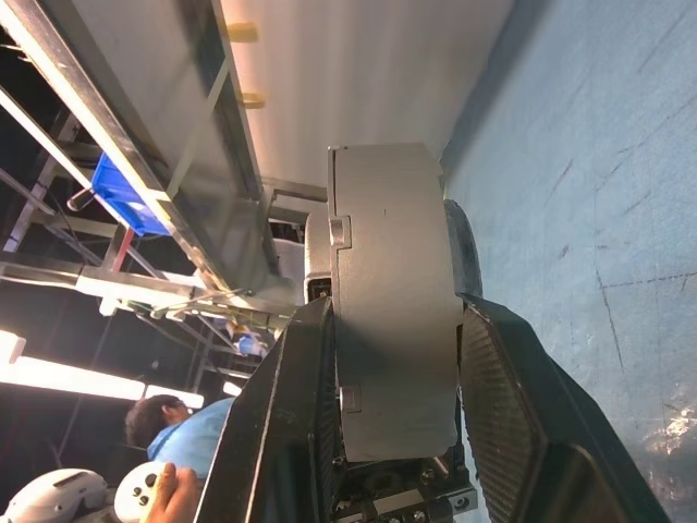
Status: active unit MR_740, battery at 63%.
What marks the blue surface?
It is covered in dark scratches and scuff marks.

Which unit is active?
MR_740

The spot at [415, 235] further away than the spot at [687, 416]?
No.

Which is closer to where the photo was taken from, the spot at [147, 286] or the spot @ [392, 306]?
The spot @ [392, 306].

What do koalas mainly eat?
Eucalyptus leaves

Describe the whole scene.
A black two-jaw gripper holds a smooth grey part beside a scuffed light blue surface. To the left are a metal frame, a blue bin and bright strip lights. A dark-haired person in blue is in the background, and a hand is near a white handheld device at the lower left.

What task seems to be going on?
A gripper seems to be grasping and handling a grey, box-like part at a workstation.

